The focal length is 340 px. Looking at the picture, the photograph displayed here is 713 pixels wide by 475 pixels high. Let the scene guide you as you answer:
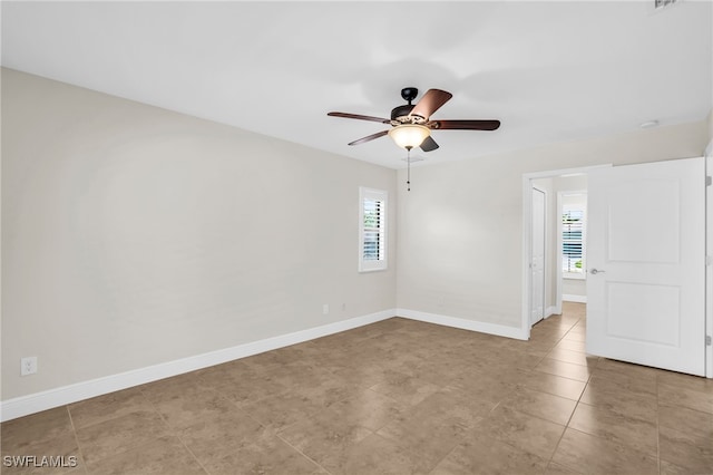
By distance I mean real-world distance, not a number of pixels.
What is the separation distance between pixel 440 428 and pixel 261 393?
5.07ft

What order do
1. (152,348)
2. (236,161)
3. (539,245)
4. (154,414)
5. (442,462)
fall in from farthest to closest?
(539,245), (236,161), (152,348), (154,414), (442,462)

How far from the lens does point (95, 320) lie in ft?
9.45

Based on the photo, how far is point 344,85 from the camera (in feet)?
9.00

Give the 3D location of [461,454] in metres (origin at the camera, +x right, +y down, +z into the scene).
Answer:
(0.66, 1.36, 2.12)

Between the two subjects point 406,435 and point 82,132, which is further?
point 82,132

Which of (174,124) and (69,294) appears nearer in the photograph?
(69,294)

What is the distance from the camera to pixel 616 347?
3.78 m

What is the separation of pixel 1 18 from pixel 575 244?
358 inches

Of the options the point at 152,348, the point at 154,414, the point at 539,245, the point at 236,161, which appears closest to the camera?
the point at 154,414

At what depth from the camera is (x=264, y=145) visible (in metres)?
4.11

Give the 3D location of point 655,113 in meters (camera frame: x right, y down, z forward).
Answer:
(2.91, -1.21, 3.29)

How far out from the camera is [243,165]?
12.8ft

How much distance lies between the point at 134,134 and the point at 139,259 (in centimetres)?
114

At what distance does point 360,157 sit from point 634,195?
3415 mm

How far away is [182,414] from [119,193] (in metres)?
1.95

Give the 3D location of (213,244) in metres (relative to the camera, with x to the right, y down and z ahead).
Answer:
(-1.54, 0.08, 3.63)

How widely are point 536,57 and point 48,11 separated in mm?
3001

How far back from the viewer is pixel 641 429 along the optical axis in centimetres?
239

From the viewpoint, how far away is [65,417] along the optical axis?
254 centimetres

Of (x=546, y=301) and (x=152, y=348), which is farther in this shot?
(x=546, y=301)

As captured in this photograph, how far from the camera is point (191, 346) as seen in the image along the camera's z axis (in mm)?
3461

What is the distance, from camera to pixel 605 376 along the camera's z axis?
133 inches
